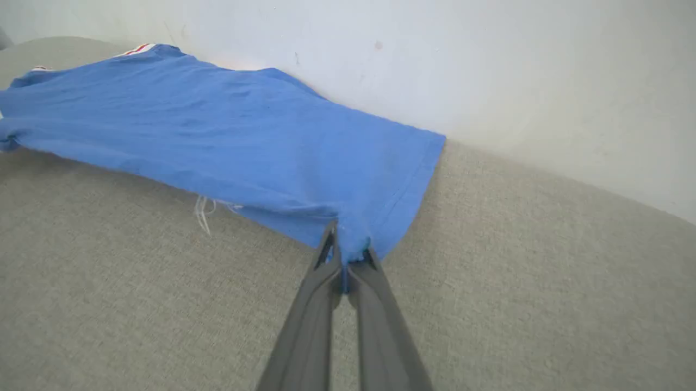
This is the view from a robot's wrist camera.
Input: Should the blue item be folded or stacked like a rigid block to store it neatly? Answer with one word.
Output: Folded
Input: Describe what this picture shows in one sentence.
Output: A gripper is pinching the edge of a piece of blue fabric that lies on a grey-brown woven surface beside a pale wall.
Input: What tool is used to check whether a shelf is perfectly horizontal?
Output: A spirit level
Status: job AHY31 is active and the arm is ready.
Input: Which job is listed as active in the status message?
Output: Job AHY31
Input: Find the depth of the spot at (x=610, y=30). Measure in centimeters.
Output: It's about 24.7 centimetres away.
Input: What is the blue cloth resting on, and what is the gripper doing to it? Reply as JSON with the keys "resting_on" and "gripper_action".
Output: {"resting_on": "grey-brown woven surface", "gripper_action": "pinching its edge"}
